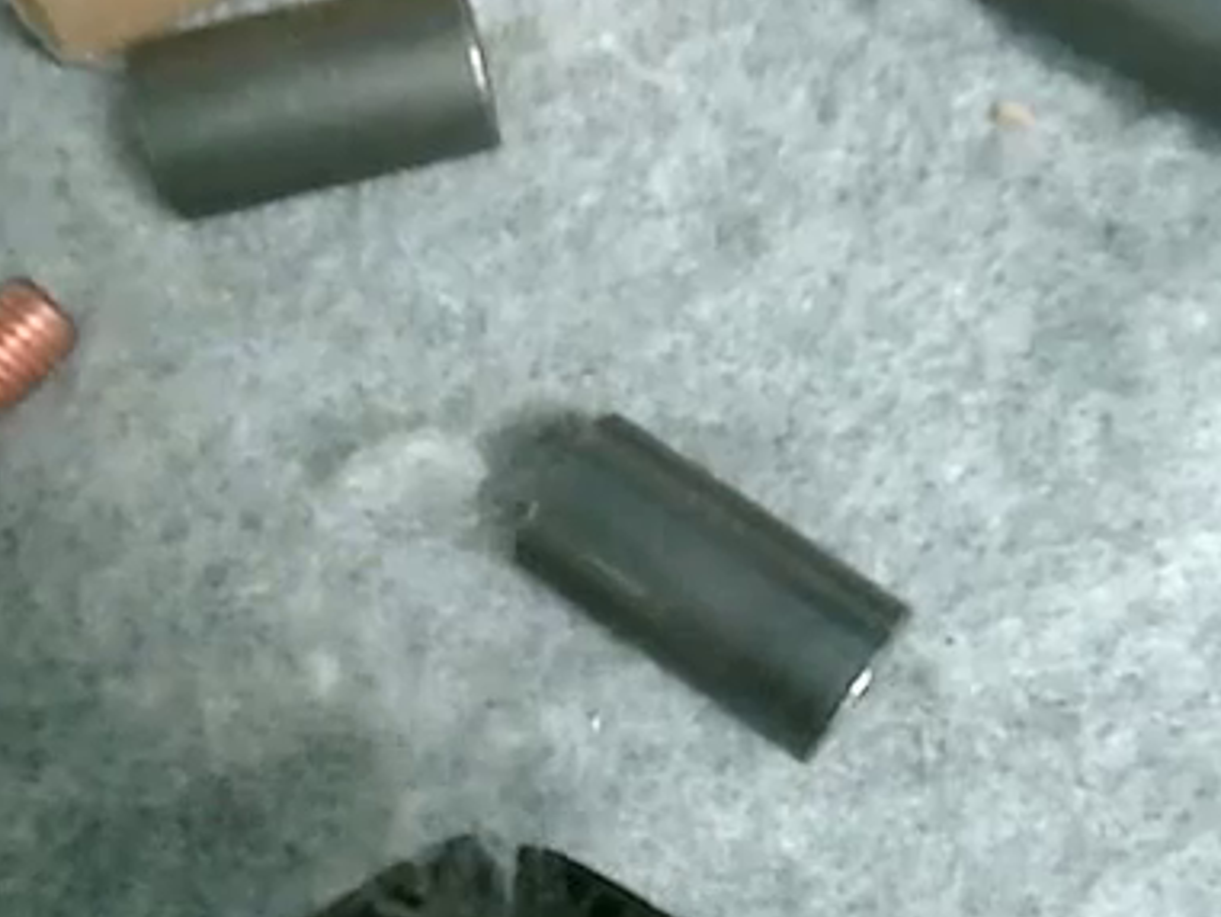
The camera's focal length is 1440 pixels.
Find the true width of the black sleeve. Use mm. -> 17 millimetres
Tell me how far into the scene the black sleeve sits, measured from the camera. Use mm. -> 131 millimetres
